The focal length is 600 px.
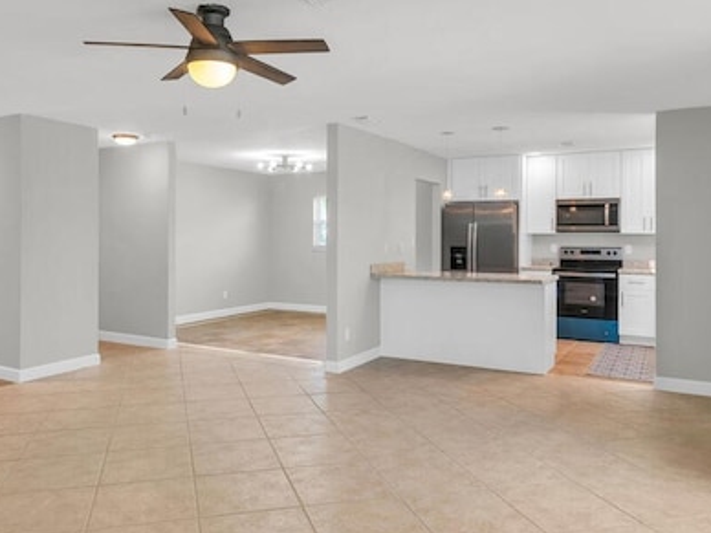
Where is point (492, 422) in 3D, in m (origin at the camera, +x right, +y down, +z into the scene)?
(1.02, 1.17, 4.63)

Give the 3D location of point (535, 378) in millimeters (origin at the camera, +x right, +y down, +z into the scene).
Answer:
(1765, 1098, 6083)

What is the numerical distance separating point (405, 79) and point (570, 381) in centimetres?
340

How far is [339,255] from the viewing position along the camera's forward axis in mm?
6023

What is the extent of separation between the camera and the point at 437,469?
3.67 m

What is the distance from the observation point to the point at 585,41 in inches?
142

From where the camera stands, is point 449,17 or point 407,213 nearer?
point 449,17

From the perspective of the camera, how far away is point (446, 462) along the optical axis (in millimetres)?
3791

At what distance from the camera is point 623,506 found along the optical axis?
3.27 metres

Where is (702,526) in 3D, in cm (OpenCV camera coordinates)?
(168, 126, 308)

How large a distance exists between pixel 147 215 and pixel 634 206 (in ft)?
20.5

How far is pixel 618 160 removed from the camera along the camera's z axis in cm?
795

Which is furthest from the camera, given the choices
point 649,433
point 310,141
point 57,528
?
point 310,141

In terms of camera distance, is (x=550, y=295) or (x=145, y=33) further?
(x=550, y=295)

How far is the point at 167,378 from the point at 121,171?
327 cm

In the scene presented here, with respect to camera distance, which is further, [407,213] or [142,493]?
[407,213]

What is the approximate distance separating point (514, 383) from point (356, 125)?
3013 millimetres

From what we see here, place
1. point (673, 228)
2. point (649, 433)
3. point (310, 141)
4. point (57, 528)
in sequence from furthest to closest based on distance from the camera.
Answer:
point (310, 141) > point (673, 228) > point (649, 433) > point (57, 528)

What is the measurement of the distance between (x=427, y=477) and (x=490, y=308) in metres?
3.15

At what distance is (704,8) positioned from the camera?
313cm

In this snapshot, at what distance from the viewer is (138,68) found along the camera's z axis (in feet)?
13.1

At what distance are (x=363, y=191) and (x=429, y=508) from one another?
12.9 ft

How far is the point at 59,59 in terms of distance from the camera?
3741mm
